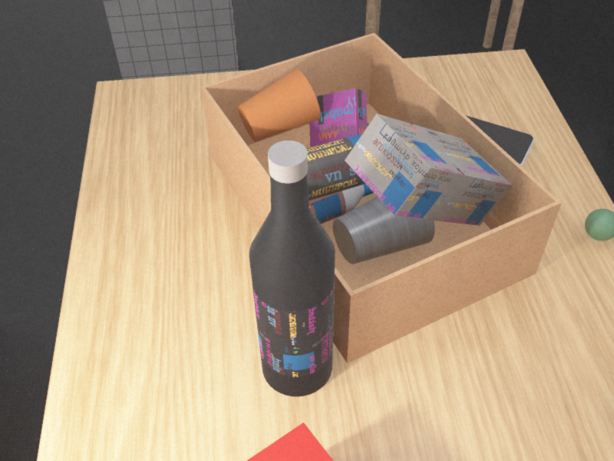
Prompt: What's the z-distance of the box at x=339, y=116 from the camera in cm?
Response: 89cm

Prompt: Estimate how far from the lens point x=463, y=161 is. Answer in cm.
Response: 76cm

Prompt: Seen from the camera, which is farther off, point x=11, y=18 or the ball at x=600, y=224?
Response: Point x=11, y=18

